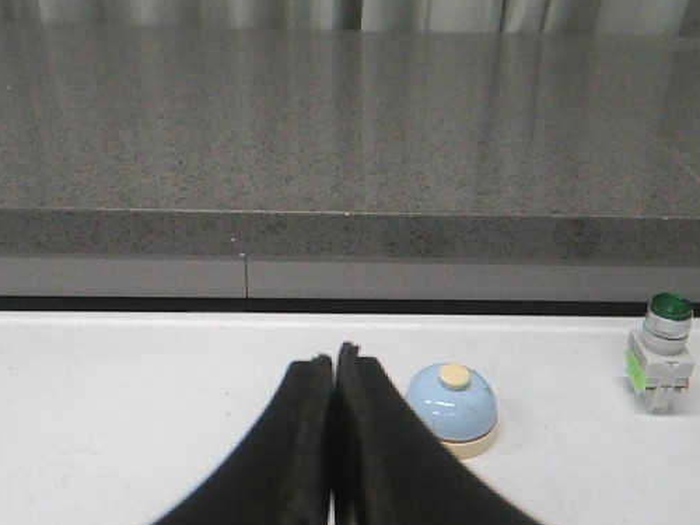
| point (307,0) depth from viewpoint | 105.5 centimeters. |
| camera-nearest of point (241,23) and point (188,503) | Point (188,503). |
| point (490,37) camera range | 103.7 centimeters. |
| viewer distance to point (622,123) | 69.6 centimeters. |
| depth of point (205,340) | 53.5 centimeters. |
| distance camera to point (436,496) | 7.6 centimeters. |
